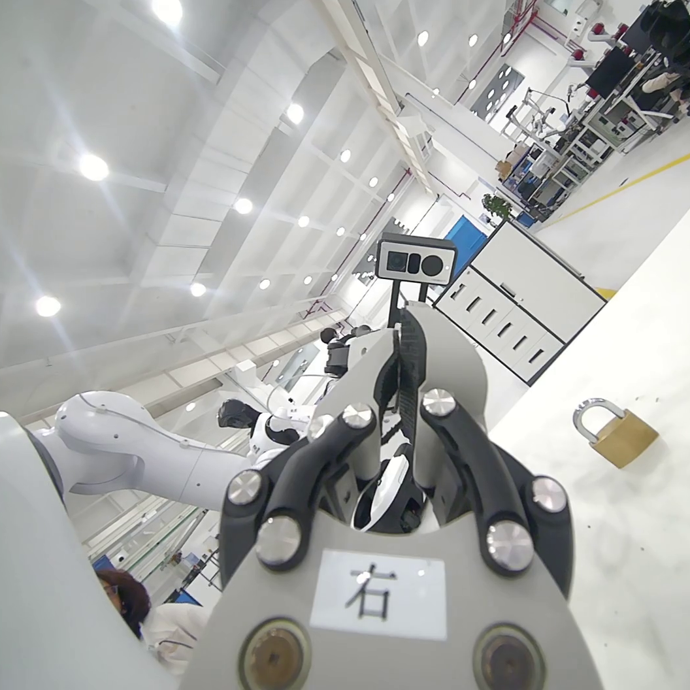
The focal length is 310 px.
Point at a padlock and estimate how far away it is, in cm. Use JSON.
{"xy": [621, 442], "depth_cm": 25.5}
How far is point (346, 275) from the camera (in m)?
6.601
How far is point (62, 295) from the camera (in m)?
2.838
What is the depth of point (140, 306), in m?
3.670
